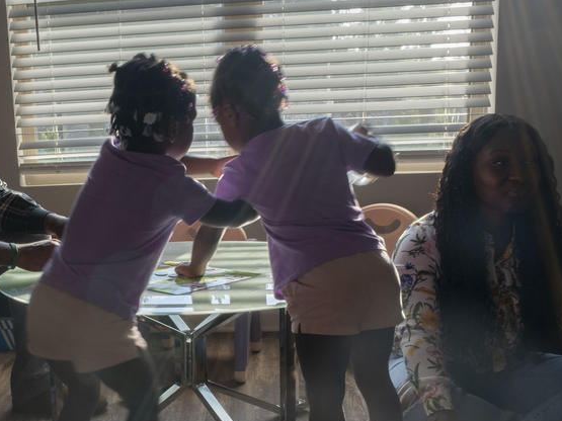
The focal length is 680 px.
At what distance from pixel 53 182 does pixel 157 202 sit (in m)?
2.04

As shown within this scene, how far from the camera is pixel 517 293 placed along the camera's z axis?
1809 millimetres

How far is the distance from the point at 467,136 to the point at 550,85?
1.51m

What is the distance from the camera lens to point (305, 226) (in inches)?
57.7

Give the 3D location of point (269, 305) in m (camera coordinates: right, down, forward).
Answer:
(-0.03, 0.22, 1.58)

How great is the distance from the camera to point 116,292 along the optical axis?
1340mm

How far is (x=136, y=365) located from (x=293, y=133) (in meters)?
0.59

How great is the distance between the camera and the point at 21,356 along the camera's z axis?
7.04 ft

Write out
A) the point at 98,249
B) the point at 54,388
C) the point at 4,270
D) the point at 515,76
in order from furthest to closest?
the point at 515,76, the point at 4,270, the point at 54,388, the point at 98,249

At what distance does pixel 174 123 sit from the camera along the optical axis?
4.54 feet

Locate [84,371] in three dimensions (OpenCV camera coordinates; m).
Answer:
(-0.41, 0.33, 1.36)

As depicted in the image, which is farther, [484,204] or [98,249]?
[484,204]

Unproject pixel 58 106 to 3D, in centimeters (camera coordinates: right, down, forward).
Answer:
(-105, -49, 317)

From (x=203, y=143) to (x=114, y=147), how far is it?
1.81m

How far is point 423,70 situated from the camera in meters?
3.13

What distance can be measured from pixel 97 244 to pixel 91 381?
31 centimetres

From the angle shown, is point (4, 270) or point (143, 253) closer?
point (143, 253)

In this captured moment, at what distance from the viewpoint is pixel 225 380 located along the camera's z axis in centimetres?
249

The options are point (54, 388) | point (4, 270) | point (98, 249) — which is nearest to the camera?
point (98, 249)

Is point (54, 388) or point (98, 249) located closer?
point (98, 249)

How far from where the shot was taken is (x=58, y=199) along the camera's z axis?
10.1 feet

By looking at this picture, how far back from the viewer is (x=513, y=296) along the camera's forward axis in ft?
5.91

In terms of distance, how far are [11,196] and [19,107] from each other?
114 cm
